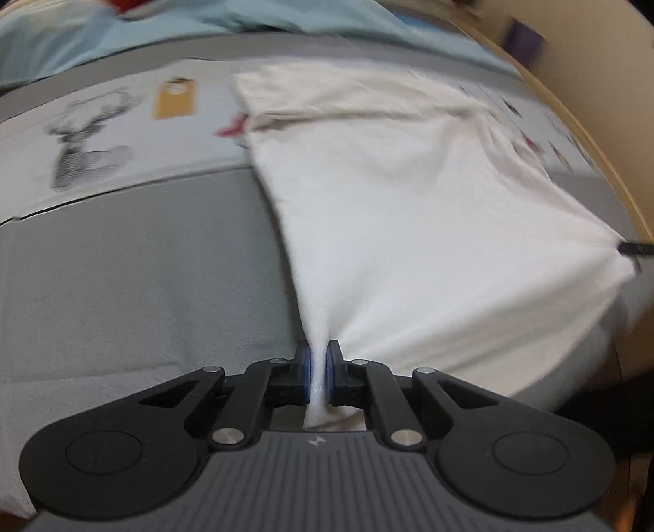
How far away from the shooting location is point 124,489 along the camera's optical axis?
3.8 cm

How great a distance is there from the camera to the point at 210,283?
0.257 m

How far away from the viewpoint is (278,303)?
0.856 ft

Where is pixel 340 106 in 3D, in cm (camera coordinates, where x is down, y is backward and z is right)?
(-21.5, -34.7, 2.6)

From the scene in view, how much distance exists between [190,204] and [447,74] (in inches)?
27.42

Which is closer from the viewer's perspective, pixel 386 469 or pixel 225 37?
pixel 386 469

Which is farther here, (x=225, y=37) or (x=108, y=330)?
(x=225, y=37)

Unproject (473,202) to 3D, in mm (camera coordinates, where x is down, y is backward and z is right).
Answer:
(-79, -299, 168)

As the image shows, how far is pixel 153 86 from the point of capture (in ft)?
1.246

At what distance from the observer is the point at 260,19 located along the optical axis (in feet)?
1.659

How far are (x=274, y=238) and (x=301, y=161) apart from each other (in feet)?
0.276

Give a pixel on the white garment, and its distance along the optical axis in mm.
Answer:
[408,213], 269 mm

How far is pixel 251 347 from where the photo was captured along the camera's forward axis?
0.785 ft

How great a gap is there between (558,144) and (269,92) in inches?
30.35

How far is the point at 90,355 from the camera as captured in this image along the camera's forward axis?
204mm

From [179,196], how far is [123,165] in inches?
4.06

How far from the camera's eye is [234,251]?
0.905 feet

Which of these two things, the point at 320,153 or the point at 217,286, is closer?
the point at 217,286
